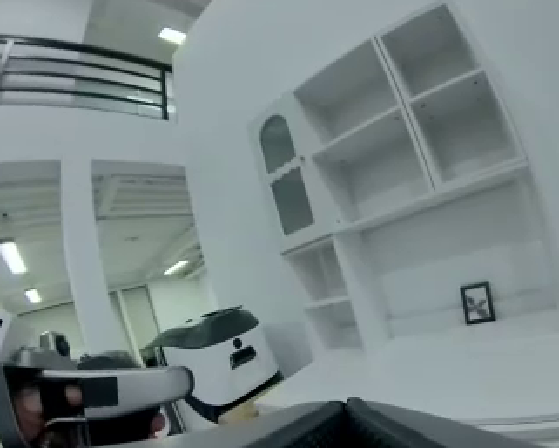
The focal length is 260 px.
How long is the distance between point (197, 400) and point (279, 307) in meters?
0.735

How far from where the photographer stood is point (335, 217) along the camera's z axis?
1.108 m

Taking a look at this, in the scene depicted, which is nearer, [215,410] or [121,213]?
[215,410]

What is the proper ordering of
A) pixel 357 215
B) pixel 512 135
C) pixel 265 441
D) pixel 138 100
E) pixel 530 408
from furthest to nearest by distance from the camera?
pixel 138 100 → pixel 357 215 → pixel 512 135 → pixel 530 408 → pixel 265 441

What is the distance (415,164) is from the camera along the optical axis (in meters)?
1.055

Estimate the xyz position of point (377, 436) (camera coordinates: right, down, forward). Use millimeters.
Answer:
(31, 75, 70)

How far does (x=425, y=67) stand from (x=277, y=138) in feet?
2.472

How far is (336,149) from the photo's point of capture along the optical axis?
1123mm

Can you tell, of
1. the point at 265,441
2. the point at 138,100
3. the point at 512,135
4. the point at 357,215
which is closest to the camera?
the point at 265,441

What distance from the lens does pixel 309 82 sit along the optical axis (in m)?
1.180

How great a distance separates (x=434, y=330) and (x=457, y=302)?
0.164m

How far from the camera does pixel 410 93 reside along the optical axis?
0.895m

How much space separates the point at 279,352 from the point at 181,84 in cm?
266.8

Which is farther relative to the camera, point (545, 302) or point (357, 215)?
point (357, 215)

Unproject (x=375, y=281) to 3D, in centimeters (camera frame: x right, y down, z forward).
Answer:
(44.6, 26.7, 116.4)

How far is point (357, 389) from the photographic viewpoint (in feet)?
2.281

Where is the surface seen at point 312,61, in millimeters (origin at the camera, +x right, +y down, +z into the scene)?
(153, -939, 1451)

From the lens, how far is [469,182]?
69.2 cm

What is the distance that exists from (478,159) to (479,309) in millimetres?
614

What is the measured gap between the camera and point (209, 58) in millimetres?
2269

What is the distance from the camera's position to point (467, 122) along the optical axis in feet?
2.924

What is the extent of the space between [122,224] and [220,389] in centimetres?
331.9

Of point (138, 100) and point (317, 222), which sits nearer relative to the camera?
point (317, 222)
